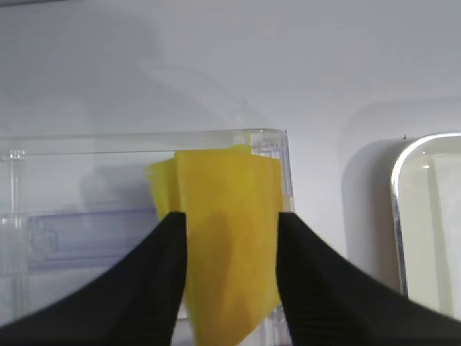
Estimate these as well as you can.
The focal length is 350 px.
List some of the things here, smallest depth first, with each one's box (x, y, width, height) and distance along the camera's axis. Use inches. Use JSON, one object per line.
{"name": "white tray", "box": [391, 132, 70, 187], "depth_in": 8.5}
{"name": "clear plastic container", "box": [0, 129, 292, 217], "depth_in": 9.0}

